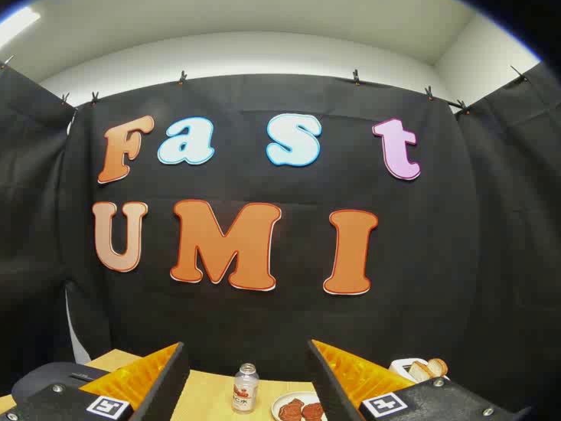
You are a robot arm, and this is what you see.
<question>How far off is point (256, 210) from whoever took this picture?
Options: 51.0 centimeters | 78.1 centimeters</question>
<answer>78.1 centimeters</answer>
<question>How far are point (164, 329) and point (256, 210) from each other?
Options: 59.6 centimeters | 38.1 centimeters | 24.4 centimeters | 93.3 centimeters</question>
<answer>59.6 centimeters</answer>
<question>Is distance camera to point (253, 248) smaller than 200 centimeters?
Options: Yes | No</question>
<answer>Yes</answer>
